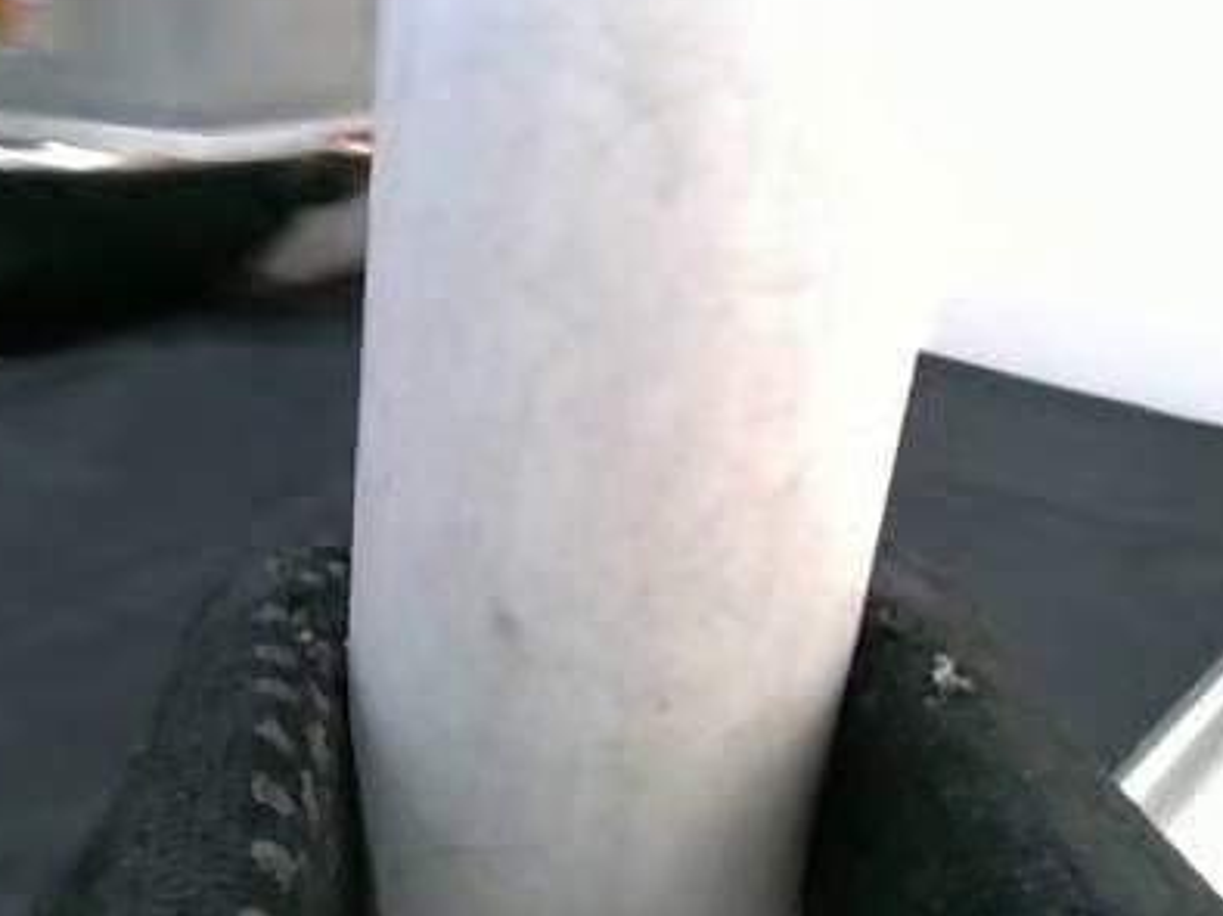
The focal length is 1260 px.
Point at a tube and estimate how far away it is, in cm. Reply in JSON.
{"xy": [647, 296], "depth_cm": 6.0}
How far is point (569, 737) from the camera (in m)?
0.069
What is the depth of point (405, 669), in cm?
7.3
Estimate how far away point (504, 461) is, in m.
0.064
